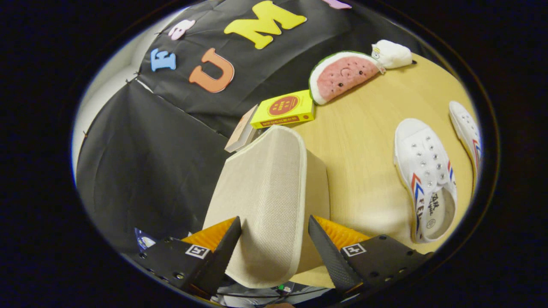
Using depth, how far is the red round emblem at pixel 284,110 from the pale book at pixel 242,132 in inches? Just the number.
8.8
Tell me how far into the scene the watermelon-slice plush at pixel 343,77 sits, measured from the camera. Use inches. Just the number.
12.8
Can you measure the watermelon-slice plush at pixel 343,77 to pixel 209,124 in inches? Just the number.
41.7
What distance is pixel 226,70 from the camera at in inches? Just the number.
25.7
Which has more distance from the camera: the pale book at pixel 242,132 or the red round emblem at pixel 284,110?
pale book
ok so pixel 335,214 and the pale wooden bench at pixel 364,141, which one is further away from the camera in this shot
pale wooden bench at pixel 364,141
Compared to pixel 190,239, how much farther from the lens is pixel 365,155 in inches? Just the number.
6.8
I want to know how far pixel 340,200 is from the camera. Use inches. Just the number.
9.2
